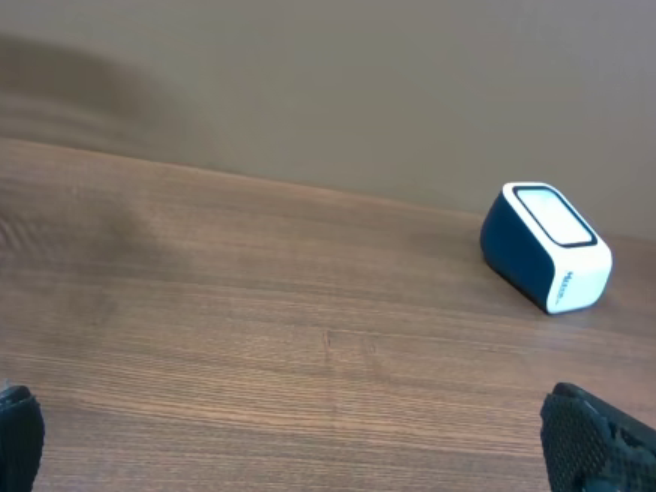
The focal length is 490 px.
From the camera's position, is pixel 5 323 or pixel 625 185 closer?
pixel 5 323

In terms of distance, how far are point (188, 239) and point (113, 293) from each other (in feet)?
0.340

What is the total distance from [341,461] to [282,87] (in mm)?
422

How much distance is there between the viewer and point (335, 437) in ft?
0.979

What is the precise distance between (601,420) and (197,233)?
0.419 meters

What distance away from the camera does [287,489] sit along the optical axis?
0.260 metres

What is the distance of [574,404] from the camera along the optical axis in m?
0.088

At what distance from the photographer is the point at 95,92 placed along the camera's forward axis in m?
0.547

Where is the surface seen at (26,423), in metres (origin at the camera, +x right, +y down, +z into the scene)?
(-0.055, 0.033, 0.086)

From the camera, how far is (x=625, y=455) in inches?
2.95

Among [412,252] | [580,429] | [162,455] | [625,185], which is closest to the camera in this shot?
[580,429]

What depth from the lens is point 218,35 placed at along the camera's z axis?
528 mm

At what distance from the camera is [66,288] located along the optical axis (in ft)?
1.146

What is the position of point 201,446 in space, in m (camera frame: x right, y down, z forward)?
(-0.071, 0.113, 0.270)

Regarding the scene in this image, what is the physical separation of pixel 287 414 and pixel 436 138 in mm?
423

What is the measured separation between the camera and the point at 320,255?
0.480 meters

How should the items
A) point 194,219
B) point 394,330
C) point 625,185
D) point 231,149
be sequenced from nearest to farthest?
point 394,330, point 194,219, point 231,149, point 625,185

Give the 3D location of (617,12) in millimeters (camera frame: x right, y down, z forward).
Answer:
(321, -259, 555)

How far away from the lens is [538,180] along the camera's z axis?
658 mm

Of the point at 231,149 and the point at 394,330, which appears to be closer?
the point at 394,330

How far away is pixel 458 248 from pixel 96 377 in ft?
1.335

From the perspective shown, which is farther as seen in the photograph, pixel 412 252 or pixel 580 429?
pixel 412 252

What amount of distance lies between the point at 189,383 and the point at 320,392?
0.086m
